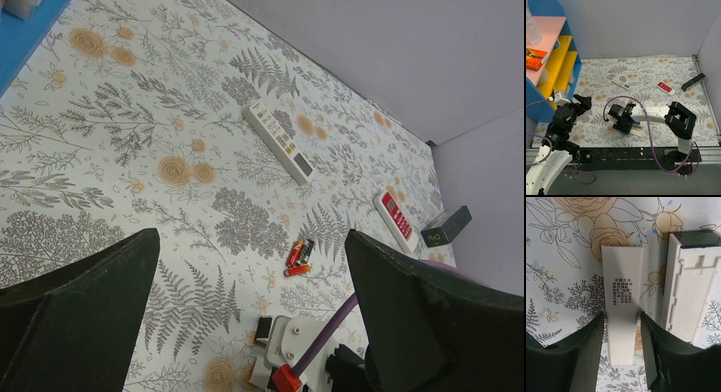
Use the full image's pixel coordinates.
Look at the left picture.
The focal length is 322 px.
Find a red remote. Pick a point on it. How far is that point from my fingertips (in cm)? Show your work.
Where the fingertips would meet: pixel (252, 237), depth ≈ 14.9 cm
Red remote: pixel (395, 216), depth ≈ 64.0 cm
Forward = object depth - fingertip depth = 64.0 - 14.9 = 49.1 cm
Right of the fingertips ≈ 28.2 cm
Down from the fingertips ≈ 1.6 cm
Straight-line distance = √(forward² + right² + down²) = √(49.1² + 28.2² + 1.6²) = 56.6 cm
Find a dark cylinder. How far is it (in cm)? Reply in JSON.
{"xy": [308, 251], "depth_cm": 46.9}
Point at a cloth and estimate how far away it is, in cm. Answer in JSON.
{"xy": [252, 246], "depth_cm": 42.2}
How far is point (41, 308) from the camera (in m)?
0.069
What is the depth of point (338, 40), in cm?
66.4
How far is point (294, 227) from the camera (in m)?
0.480
